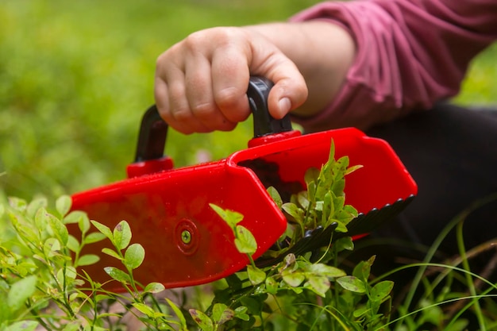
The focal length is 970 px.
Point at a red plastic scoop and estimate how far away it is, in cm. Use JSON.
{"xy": [232, 187], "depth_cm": 69.3}
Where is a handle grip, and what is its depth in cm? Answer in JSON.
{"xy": [256, 106], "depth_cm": 76.6}
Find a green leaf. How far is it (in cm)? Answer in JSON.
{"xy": [325, 271], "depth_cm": 63.3}
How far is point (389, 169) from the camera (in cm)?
77.6
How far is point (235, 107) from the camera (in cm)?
77.2
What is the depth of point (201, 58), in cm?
80.3
